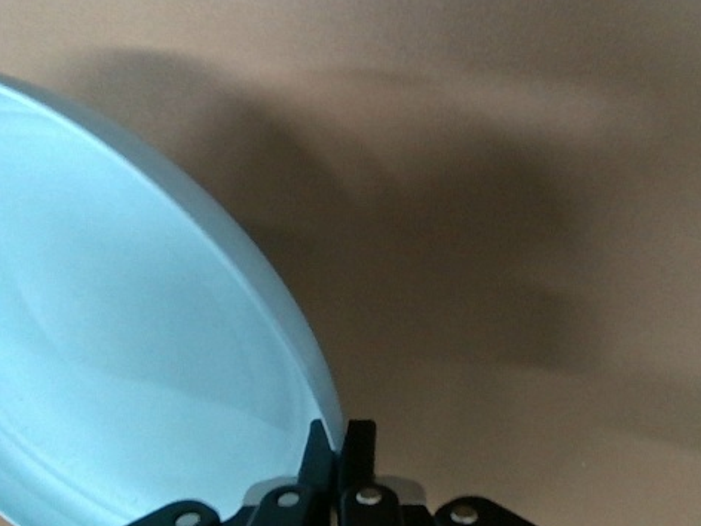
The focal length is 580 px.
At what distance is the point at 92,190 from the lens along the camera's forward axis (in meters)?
0.153

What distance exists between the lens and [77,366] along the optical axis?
202mm

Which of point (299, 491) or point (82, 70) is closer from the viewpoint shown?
point (299, 491)

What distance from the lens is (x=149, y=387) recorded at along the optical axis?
19.6 cm

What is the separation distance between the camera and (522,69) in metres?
0.152

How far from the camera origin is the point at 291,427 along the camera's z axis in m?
0.172

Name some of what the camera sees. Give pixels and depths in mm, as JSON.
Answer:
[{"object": "light blue plate", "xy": [82, 355], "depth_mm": 199}]

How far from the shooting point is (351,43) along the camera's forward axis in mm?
174

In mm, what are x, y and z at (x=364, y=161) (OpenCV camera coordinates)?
(5, -34, 190)

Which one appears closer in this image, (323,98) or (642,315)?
(642,315)

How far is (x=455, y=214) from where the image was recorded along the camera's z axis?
0.182 meters

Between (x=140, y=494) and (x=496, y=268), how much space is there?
146mm

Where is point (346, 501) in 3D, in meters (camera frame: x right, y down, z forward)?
(-0.001, 0.048, 0.117)

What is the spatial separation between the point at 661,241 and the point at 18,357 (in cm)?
20.9

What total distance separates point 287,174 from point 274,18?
0.174 feet

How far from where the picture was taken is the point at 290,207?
214 mm

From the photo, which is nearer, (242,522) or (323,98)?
(242,522)

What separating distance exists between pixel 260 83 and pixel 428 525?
0.483 feet
